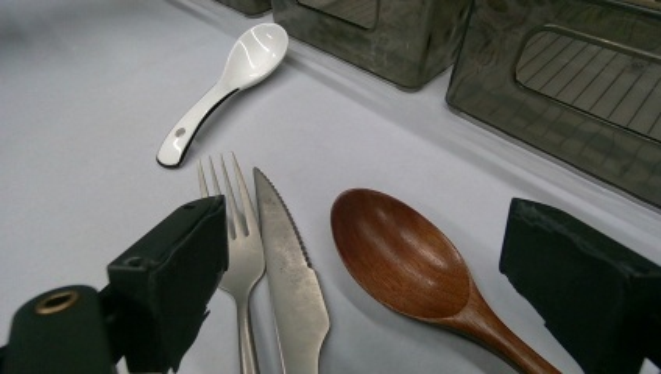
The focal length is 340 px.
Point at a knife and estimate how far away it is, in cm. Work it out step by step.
Pixel: (296, 298)
Opposite edges: (267, 274), (310, 267)
Size in the image = √((310 − 267)² + (274 − 267)²) = 44 px
True size ≈ 1.8 cm
Depth = focal length × true size ÷ size in the image = 340 × 1.8 ÷ 44 = 13.9 cm
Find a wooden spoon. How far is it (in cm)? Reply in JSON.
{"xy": [402, 261], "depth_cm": 13.5}
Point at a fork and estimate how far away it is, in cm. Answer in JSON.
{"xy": [243, 273], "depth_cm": 14.4}
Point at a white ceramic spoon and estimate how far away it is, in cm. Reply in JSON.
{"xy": [258, 50], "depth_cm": 24.0}
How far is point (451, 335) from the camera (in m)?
0.126
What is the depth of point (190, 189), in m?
0.179
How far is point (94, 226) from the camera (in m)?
0.166
